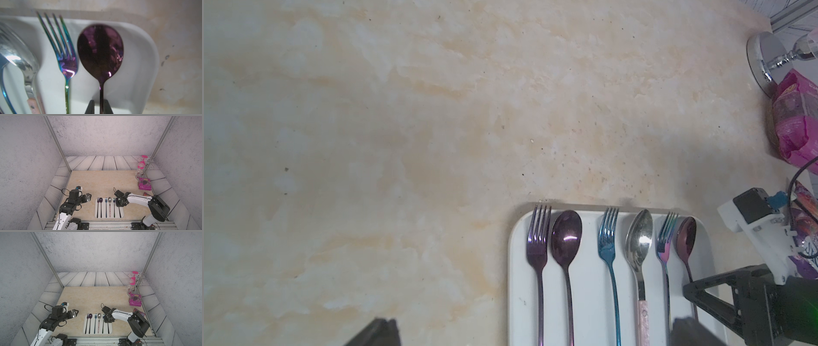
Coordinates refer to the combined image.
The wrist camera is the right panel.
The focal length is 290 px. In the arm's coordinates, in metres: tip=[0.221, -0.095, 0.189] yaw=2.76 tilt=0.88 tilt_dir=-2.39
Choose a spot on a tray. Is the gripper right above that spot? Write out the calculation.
Tray: at (516, 292)
Spot straight below the gripper: (423, 276)
Offset right in the image ~ 0.083 m
Offset up in the image ~ -0.014 m
Image right, in the arm's axes = (cos(yaw), sin(yaw)) = (cos(2.76), sin(2.76)) = (-0.928, 0.372)
Image up, in the arm's axes = (-sin(yaw), cos(yaw)) = (-0.372, -0.928)
Move = offset right * image right + offset up * image up = 0.083 * (-0.928, 0.372) + (-0.014) * (-0.372, -0.928) = (-0.072, 0.044) m
Target = tip + move = (0.221, -0.095) + (-0.072, 0.044) = (0.149, -0.051) m
Length of the move = sqrt((-0.072)**2 + 0.044**2) = 0.084 m
Lined up (within 0.02 m)? 0.084 >= 0.02, so no
